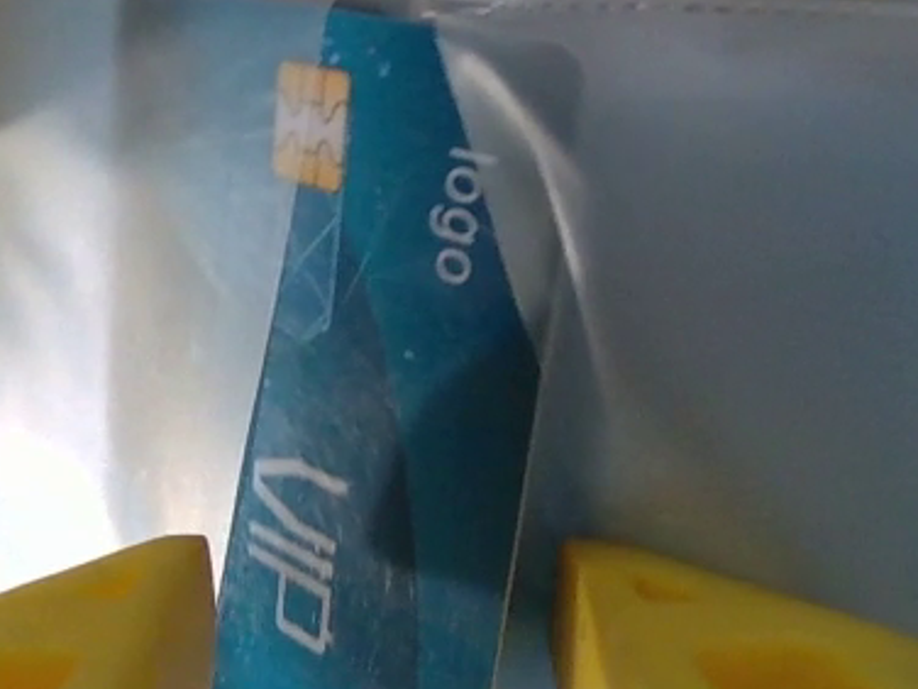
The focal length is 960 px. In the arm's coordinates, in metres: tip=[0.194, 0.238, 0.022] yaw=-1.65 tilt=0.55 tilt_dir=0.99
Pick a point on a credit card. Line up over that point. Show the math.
Credit card: at (382, 433)
Where the gripper would land: (392, 580)
Error right in the picture ≈ -0.001 m
Error up in the picture ≈ 0.015 m
Picture right, in the arm's axes = (cos(yaw), sin(yaw)) = (cos(-1.65), sin(-1.65)) = (-0.079, -0.997)
Picture up, in the arm's axes = (-sin(yaw), cos(yaw)) = (0.997, -0.079)
Move = error right · picture right + error up · picture up = -0.001 · (-0.079, -0.997) + 0.015 · (0.997, -0.079) = (0.015, 0.000) m
Target = tip + move = (0.194, 0.238) + (0.015, 0.000) = (0.209, 0.238) m
Length of the move = √(0.015² + 0.000²) = 0.015 m
Lined up before moving (within 0.02 m)? 0.015 < 0.02, so yes
